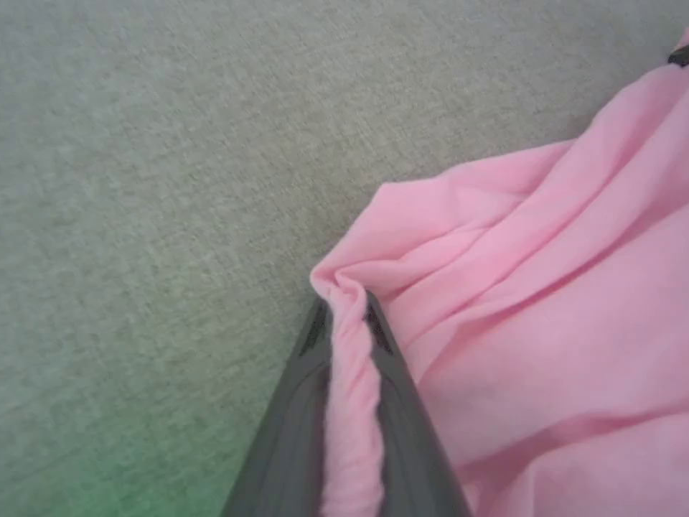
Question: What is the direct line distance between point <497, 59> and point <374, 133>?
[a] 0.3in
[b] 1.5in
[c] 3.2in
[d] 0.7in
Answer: c

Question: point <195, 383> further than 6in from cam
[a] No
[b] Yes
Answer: a

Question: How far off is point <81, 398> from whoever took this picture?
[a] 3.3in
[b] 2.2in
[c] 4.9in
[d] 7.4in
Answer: a

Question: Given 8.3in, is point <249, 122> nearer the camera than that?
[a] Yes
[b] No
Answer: a

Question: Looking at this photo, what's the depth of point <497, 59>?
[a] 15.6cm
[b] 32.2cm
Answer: a

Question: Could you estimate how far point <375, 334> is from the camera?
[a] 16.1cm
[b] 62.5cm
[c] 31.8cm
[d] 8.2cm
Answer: d

